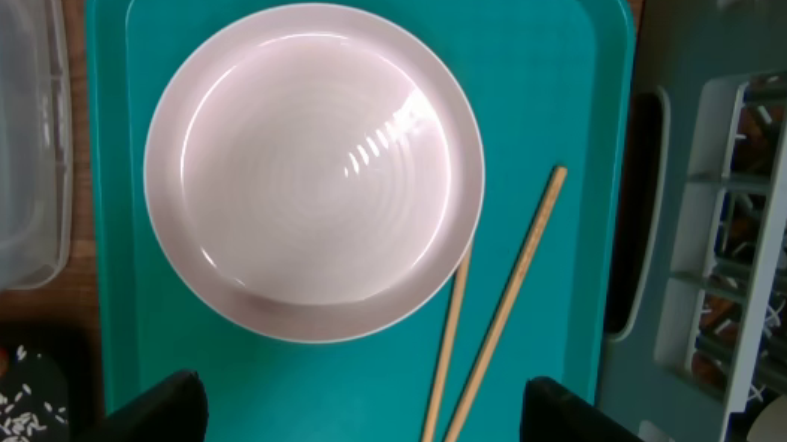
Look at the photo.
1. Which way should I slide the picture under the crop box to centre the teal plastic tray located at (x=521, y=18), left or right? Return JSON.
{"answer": "left"}
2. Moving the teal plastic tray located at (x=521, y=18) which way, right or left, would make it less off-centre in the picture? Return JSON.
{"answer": "left"}
